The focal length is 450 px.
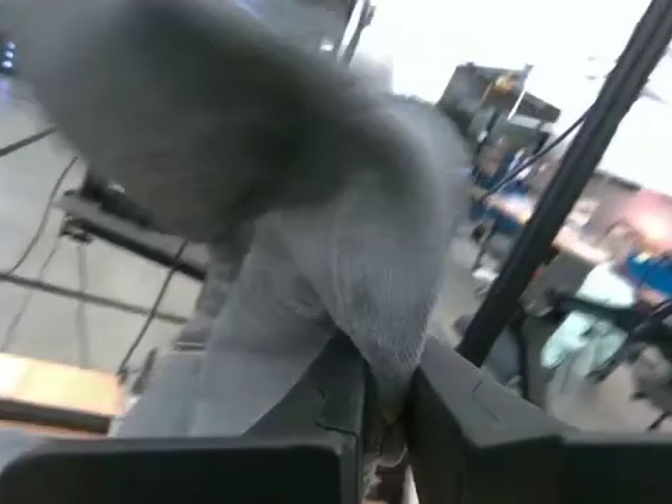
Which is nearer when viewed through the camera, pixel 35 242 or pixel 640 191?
pixel 35 242

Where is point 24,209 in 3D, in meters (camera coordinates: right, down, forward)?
(-2.050, -0.281, 2.932)

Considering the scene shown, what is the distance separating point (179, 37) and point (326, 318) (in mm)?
72

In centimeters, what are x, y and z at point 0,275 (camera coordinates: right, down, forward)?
(-168.4, 11.6, 223.0)

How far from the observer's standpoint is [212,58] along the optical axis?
0.341 feet

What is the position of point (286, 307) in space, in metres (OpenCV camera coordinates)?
(-0.012, 0.013, 0.107)

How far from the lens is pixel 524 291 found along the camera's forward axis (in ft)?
2.040

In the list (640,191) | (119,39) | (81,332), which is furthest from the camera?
(640,191)

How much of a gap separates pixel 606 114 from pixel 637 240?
4668mm

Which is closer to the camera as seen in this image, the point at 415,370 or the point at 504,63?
the point at 415,370

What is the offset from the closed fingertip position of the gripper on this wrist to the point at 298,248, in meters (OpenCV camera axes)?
(-0.017, -0.021, -0.004)

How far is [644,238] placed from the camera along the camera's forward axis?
4.405m

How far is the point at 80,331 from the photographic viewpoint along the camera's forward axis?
211.3 centimetres

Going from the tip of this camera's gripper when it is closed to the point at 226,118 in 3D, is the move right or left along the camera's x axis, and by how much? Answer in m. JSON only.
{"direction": "left", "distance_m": 0.036}

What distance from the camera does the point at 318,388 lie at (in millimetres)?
71

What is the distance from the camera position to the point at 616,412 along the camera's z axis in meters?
3.242

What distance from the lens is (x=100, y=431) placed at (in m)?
0.623

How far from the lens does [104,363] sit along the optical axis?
1986 mm

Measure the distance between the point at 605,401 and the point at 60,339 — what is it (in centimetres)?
357.8

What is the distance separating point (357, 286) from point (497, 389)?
0.107 feet

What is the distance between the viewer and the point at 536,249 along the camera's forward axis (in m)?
0.601

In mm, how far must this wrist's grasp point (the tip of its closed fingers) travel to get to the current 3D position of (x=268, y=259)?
31

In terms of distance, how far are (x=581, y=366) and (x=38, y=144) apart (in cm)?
466.5

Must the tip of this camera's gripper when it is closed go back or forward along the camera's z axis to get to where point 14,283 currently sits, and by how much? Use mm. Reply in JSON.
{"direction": "forward", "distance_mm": 2114}

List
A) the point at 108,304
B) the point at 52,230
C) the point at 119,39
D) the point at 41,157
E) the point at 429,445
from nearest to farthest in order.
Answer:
the point at 429,445, the point at 119,39, the point at 108,304, the point at 52,230, the point at 41,157
